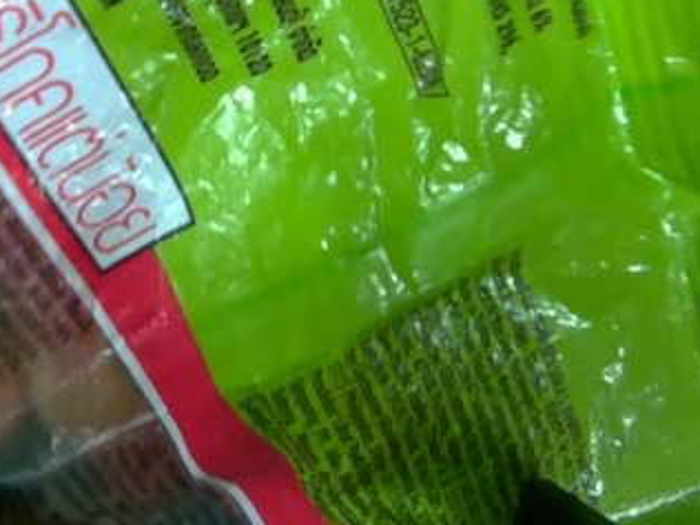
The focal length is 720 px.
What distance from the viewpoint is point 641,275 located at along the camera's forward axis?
0.296 feet

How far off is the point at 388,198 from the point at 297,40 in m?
0.019

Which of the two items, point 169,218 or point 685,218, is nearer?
point 169,218

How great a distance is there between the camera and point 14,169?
0.220 feet

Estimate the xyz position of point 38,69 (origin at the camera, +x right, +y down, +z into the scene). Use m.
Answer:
(-0.030, -0.019, 0.065)

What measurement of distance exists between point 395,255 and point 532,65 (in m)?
0.026

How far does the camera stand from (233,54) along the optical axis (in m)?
0.069

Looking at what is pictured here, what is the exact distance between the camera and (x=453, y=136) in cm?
7.8

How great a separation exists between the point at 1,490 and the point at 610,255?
0.078 m

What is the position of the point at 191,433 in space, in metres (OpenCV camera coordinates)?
(-0.017, 0.018, 0.076)

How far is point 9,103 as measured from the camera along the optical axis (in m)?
0.066

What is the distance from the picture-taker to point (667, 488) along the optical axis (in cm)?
9.7

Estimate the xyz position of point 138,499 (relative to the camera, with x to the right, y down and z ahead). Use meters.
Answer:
(-0.024, 0.027, 0.080)

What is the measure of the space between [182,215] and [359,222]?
0.018 meters

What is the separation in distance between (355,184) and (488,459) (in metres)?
0.037

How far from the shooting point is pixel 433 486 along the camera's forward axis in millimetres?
86

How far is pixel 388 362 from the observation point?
0.263 feet

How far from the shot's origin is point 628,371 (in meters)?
0.092
